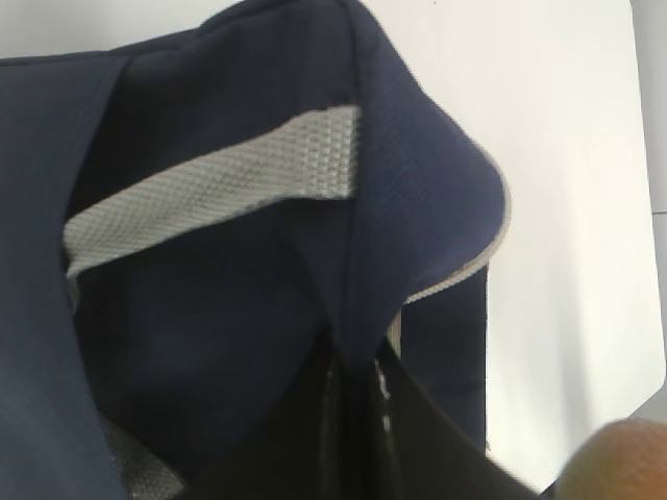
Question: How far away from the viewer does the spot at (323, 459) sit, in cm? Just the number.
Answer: 7.0

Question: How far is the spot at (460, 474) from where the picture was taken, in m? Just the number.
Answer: 0.066

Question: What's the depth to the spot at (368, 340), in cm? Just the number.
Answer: 10.7

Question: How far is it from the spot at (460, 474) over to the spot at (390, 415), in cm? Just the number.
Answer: 1.7

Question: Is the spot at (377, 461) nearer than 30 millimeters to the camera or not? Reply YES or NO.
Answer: NO

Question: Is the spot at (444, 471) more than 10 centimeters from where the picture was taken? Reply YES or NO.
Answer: NO

